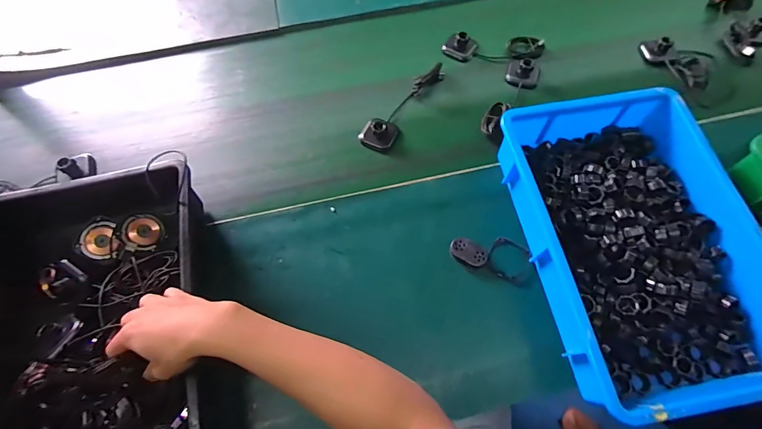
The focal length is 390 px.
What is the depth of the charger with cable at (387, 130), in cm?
69.1
